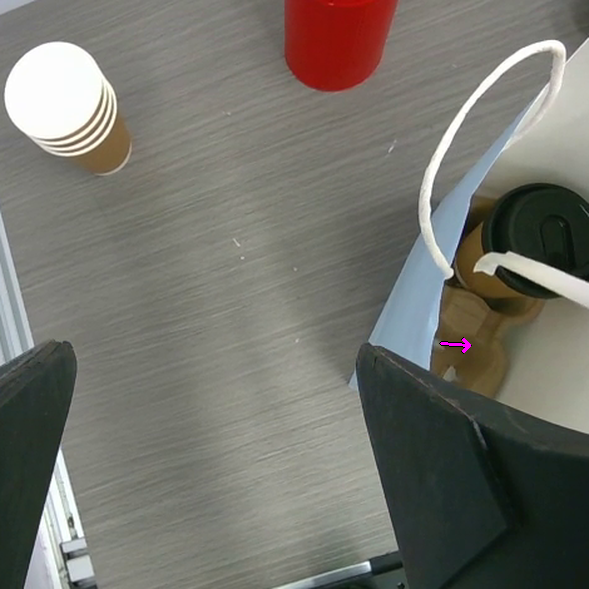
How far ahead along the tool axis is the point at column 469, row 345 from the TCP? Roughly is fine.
Approximately 164 mm
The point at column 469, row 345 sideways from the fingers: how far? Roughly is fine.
227 mm to the right
